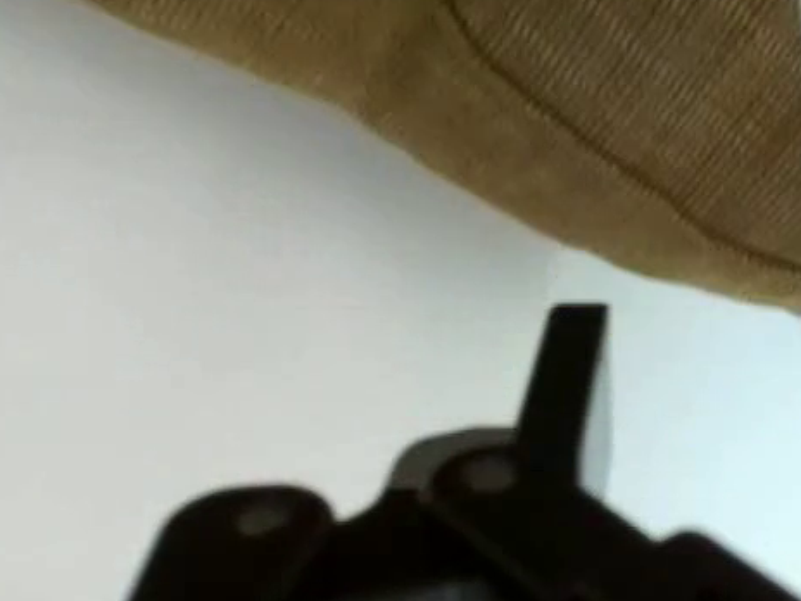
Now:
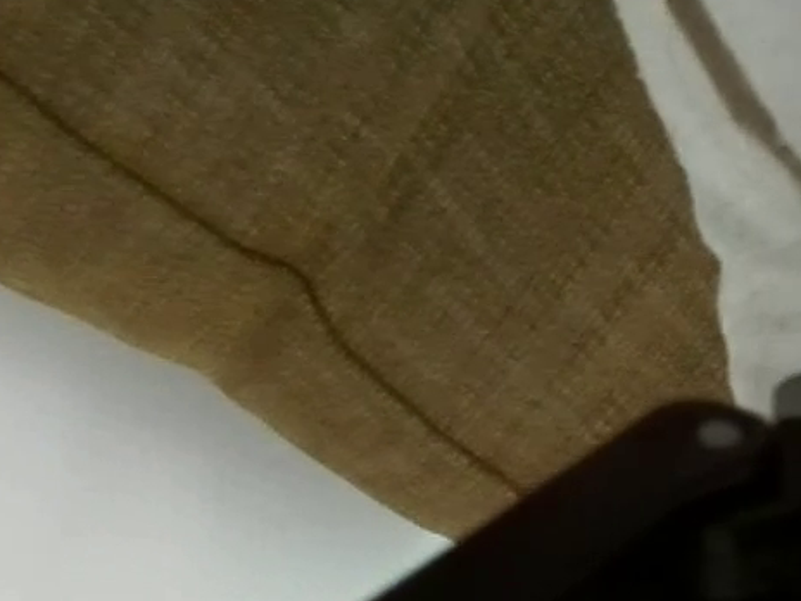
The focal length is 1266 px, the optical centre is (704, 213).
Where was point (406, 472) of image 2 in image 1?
[553, 187]
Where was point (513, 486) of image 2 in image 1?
[664, 194]
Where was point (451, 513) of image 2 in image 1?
[596, 225]
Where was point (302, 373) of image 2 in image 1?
[447, 92]
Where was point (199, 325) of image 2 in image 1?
[340, 49]
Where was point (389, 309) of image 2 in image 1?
[532, 18]
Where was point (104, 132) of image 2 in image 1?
out of view
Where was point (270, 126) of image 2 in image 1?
out of view
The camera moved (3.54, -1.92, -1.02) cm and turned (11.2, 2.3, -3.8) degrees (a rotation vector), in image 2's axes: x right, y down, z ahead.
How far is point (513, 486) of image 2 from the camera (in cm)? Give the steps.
In image 1: (664, 194)
Lens distortion: small
With the camera's turn undone = (664, 194) rotated by (-11.2, -2.3, 3.8) degrees = (605, 440)
Parallax in x = 605 − 513 = 92 px
Pixels from centre = 605 − 704 = -99 px
Depth = (focal length × move right − pixels from centre × move ahead) / parallax = (1266 × 3.54 − (-99) × (-1.02)) / 92 = (4481.64 − 100.98) / 92 = 4380.66 / 92 = 47.6 cm
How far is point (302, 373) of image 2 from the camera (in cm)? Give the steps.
In image 1: (447, 92)
Lens distortion: small
With the camera's turn undone = (447, 92) rotated by (-11.2, -2.3, 3.8) degrees = (394, 321)
Parallax in x = 394 − 302 = 92 px
Pixels from centre = 394 − 704 = -310 px
Depth = (focal length × move right − pixels from centre × move ahead) / parallax = (1266 × 3.54 − (-310) × (-1.02)) / 92 = (4481.64 − 316.2) / 92 = 4165.44 / 92 = 45.3 cm
